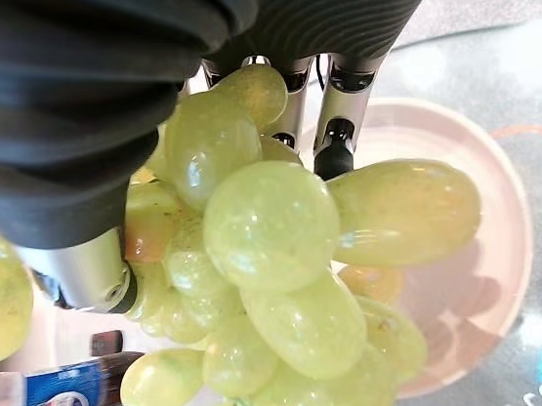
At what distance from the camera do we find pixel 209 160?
76 millimetres

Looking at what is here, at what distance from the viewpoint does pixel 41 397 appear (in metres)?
0.29

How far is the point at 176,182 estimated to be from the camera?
81 mm

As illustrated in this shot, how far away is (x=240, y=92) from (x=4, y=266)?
3.31 inches

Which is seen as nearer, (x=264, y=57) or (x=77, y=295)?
(x=77, y=295)

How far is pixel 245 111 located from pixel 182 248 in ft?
0.13

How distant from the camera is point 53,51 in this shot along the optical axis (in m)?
0.04

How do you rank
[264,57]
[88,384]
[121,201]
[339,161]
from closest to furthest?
[121,201], [264,57], [339,161], [88,384]

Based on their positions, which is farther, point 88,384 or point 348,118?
point 88,384

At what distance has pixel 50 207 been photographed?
0.05 m

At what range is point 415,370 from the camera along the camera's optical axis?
92 millimetres

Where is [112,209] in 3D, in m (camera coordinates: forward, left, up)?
(0.062, 0.033, -0.001)

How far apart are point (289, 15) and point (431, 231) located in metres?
0.06

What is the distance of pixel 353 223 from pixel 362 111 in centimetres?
6.2

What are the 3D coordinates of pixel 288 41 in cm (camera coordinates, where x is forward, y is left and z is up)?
(8.8, -0.5, 4.4)

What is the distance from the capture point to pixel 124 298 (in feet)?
0.26

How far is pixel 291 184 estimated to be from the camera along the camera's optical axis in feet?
0.22

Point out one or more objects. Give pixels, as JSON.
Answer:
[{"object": "plate", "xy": [474, 257]}, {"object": "grapes", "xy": [269, 236]}]
